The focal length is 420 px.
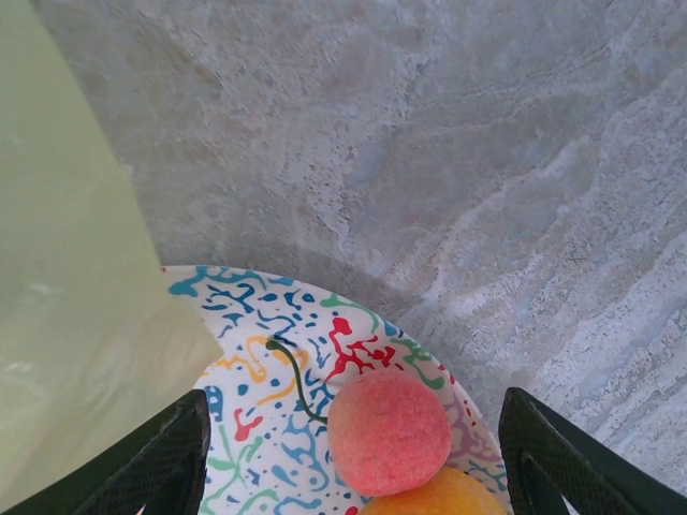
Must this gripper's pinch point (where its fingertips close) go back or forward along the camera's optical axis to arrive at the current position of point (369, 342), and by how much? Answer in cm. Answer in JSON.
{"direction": "forward", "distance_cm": 6.0}

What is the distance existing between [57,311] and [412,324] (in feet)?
0.427

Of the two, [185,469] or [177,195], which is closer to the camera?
[185,469]

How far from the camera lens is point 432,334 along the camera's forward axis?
0.554 feet

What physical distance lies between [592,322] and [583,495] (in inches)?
5.26

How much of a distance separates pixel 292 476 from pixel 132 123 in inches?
5.71

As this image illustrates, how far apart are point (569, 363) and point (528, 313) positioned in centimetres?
2.9

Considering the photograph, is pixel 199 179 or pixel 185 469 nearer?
pixel 185 469

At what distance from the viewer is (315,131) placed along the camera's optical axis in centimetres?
15.6

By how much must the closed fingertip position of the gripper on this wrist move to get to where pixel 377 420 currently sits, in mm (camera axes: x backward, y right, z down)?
(-30, 7, 14)

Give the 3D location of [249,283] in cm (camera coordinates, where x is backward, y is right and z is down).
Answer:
(-14.6, -3.4, 0.9)

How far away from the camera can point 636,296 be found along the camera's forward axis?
0.177m

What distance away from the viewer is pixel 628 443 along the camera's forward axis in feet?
0.603

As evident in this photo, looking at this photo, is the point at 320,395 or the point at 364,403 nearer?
the point at 364,403

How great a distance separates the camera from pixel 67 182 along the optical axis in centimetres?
14.8

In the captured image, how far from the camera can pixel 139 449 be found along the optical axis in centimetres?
6.7

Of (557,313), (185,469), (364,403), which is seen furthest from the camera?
(557,313)

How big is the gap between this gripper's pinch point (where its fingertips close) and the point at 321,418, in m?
0.074

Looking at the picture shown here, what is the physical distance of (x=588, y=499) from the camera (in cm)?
6.0

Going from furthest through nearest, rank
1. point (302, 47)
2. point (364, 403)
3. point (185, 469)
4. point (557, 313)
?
point (557, 313) > point (302, 47) > point (364, 403) > point (185, 469)

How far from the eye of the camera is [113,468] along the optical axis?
61 millimetres

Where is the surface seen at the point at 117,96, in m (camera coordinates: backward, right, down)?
(-0.147, -0.081, -0.057)

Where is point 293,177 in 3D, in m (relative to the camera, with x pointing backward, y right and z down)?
(-0.157, -0.020, -0.030)

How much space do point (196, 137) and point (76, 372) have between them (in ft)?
0.307

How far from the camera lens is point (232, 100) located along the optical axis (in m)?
0.152

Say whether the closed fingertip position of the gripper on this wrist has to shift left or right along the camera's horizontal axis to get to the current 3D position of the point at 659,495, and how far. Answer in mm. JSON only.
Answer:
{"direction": "right", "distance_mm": 39}

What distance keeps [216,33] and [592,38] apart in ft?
0.473
